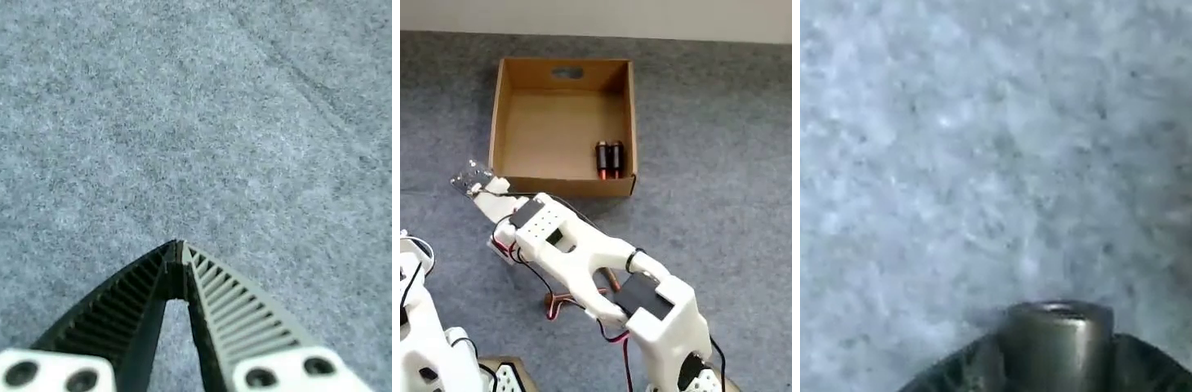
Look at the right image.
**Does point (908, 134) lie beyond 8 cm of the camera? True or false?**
true

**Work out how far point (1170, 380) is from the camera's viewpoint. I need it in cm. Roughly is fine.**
11 cm, roughly.

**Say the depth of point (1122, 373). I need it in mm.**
The depth is 111 mm.

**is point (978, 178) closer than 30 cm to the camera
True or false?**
true

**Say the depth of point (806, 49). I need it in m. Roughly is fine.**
0.14 m.

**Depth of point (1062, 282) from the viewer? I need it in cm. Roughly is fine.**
About 14 cm.

